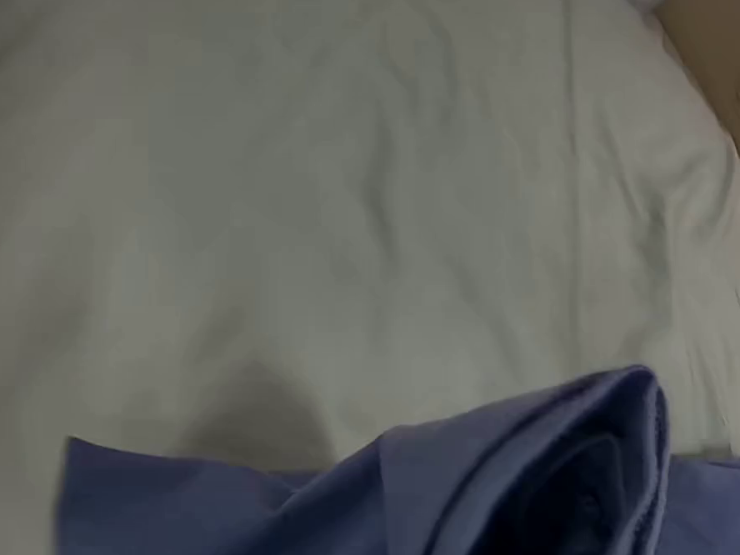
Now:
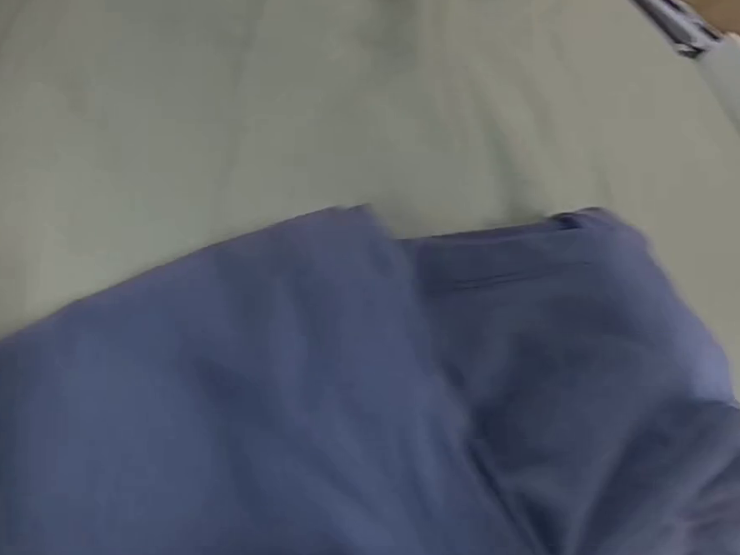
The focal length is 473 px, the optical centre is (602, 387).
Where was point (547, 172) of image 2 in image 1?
[731, 410]
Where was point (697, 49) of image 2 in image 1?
out of view
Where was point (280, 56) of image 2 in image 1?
[596, 301]
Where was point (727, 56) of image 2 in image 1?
out of view
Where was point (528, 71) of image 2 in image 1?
[723, 323]
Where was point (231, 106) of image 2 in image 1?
[575, 340]
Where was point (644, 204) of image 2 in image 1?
out of view
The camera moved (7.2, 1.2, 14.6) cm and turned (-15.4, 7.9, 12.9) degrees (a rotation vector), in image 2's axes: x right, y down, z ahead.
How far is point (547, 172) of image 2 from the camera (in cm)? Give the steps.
Match in image 1: (731, 410)
Lens distortion: too large to triangulate
Depth ≈ 22.8 cm
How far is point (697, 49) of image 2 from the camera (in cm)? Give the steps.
Match in image 1: out of view, so can't triangulate
Depth ≈ 49.1 cm
